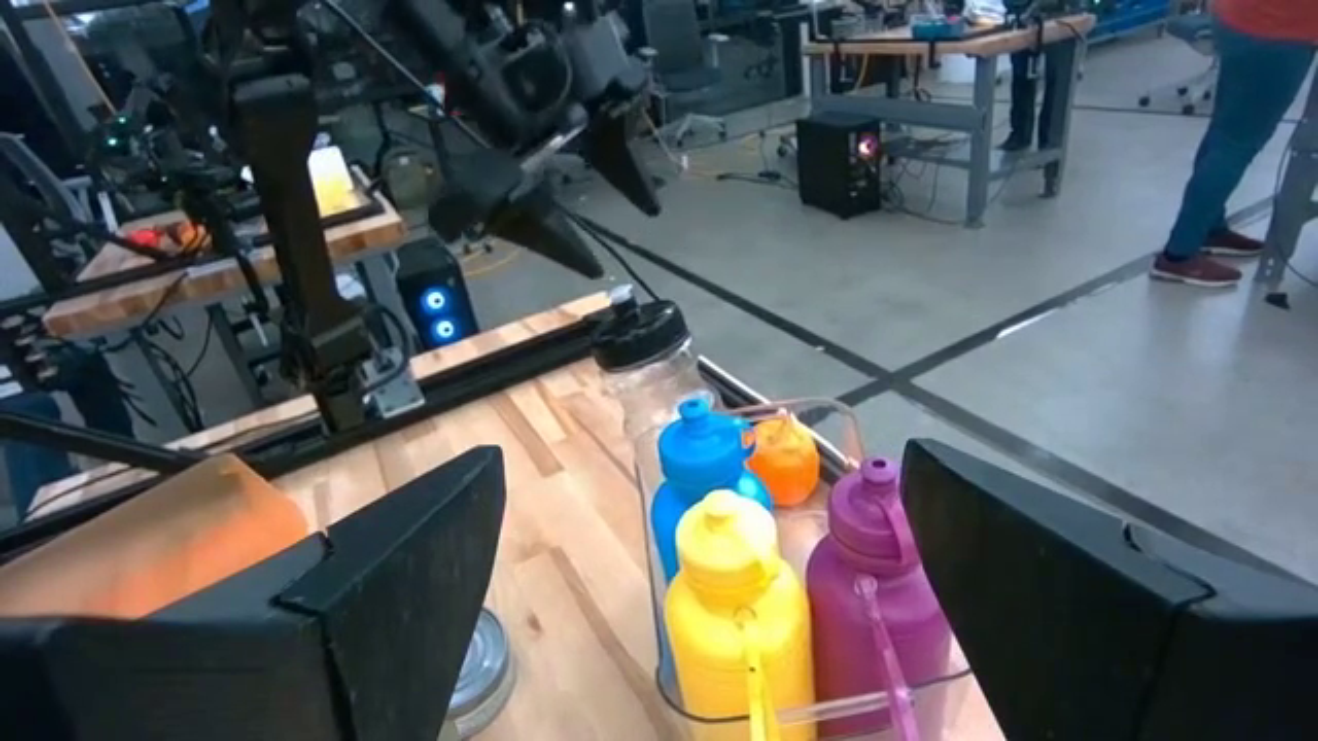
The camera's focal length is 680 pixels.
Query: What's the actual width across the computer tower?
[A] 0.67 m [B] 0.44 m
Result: B
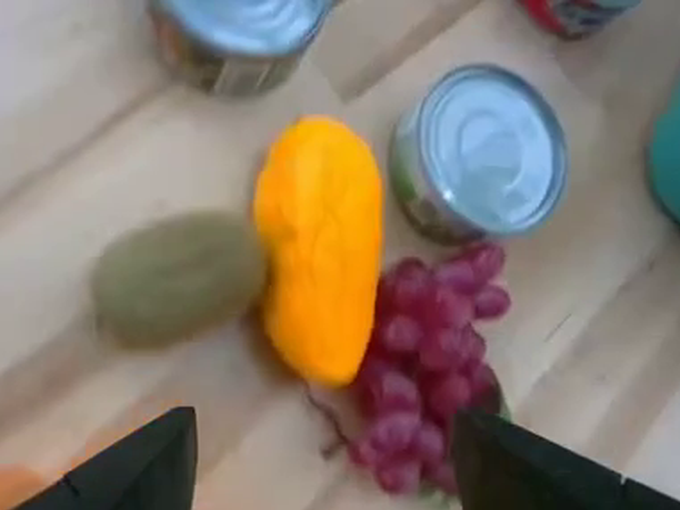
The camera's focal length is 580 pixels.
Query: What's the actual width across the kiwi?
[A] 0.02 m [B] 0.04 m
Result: B
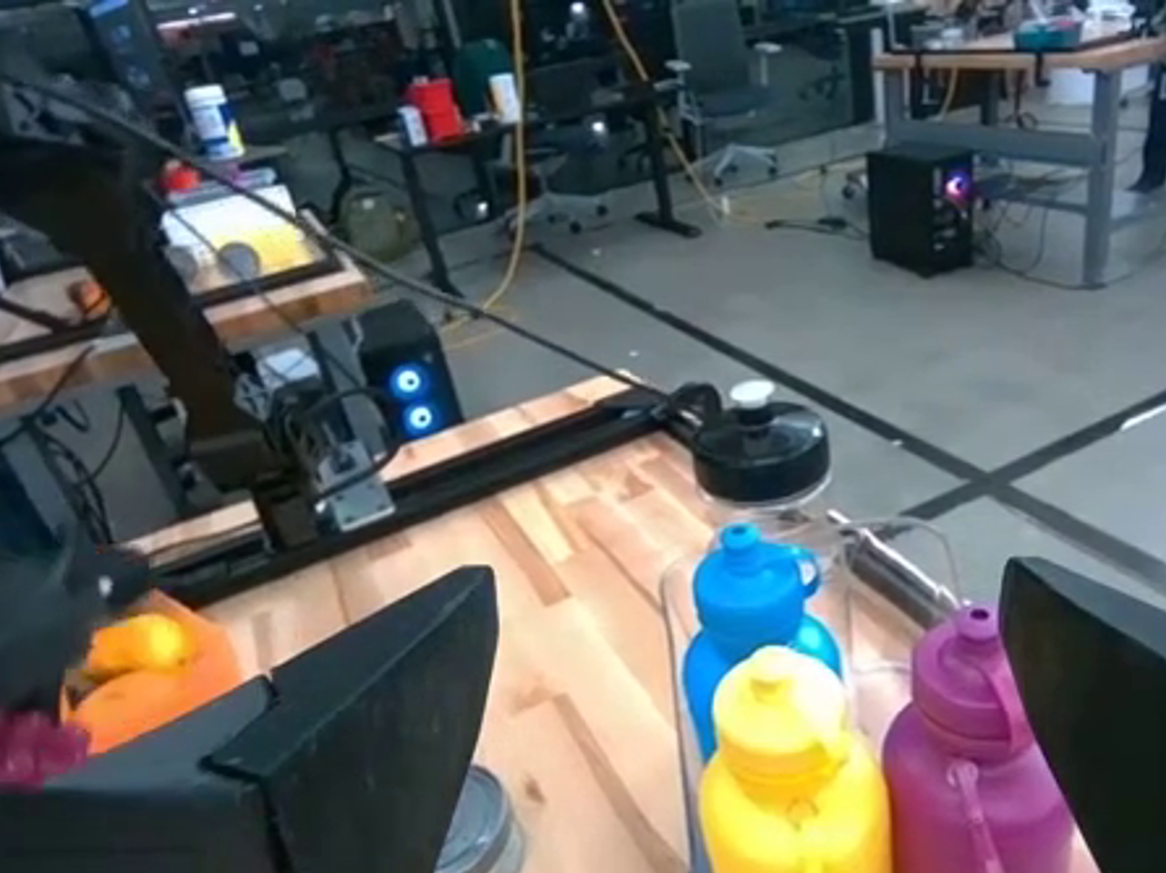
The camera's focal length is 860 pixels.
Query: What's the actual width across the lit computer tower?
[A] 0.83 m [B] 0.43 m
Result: B
